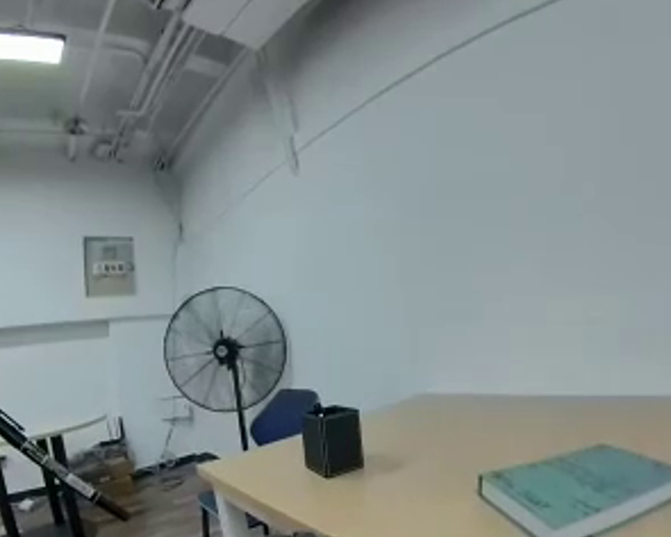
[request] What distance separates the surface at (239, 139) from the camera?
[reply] Approximately 2.57 meters
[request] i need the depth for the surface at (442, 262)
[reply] Approximately 1.40 meters
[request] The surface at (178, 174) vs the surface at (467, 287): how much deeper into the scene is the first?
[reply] Approximately 2.10 meters
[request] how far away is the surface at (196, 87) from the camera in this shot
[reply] Approximately 2.83 meters
